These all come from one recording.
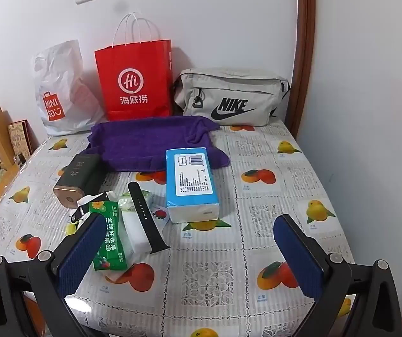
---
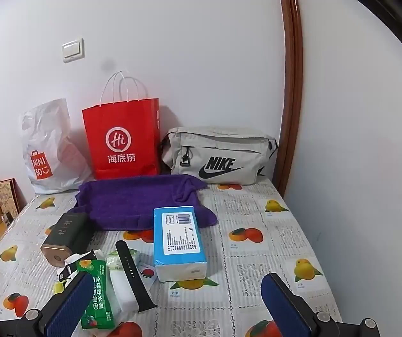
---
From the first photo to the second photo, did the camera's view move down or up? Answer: up
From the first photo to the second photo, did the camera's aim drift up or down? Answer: up
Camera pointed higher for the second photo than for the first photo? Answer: yes
